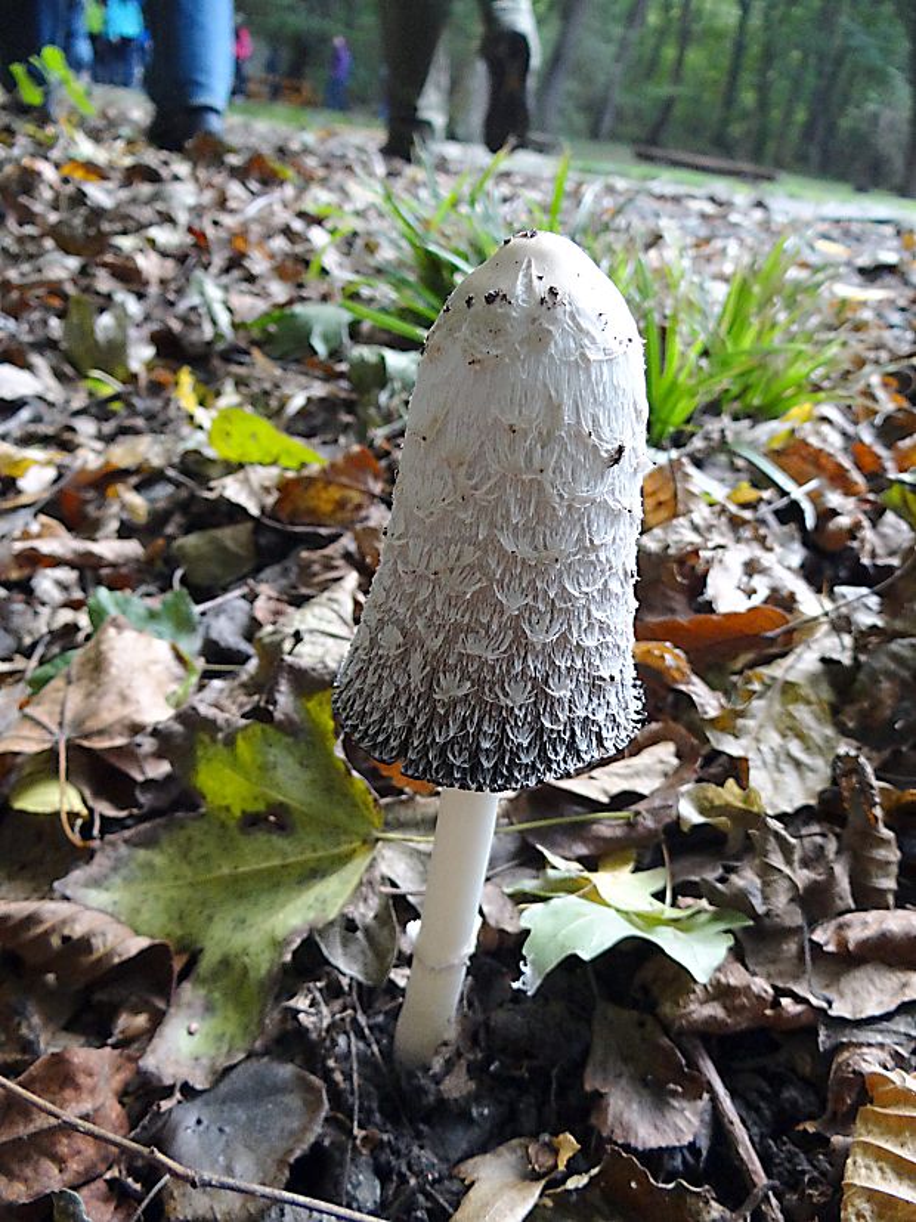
(1) Along its longest axis, how long is the white mushroom cap?
A. 90 millimetres
B. 188 millimetres
Solution: A
(2) When you look at this picture and think about how far things are from the camera, which would you say is nearer, the decaying leaf @ (238, 876) or the white mushroom cap?
A. the decaying leaf
B. the white mushroom cap
Solution: B
(3) What is the direct line distance between the curled dry leaf @ (720, 1001) and the white mushroom cap @ (508, 534)?
A. 164 millimetres
B. 115 millimetres
C. 235 millimetres
Solution: B
(4) Judging by the image, how wide do you think the mushroom stem is?
A. 100 millimetres
B. 21 millimetres
C. 10 millimetres
D. 46 millimetres
Solution: C
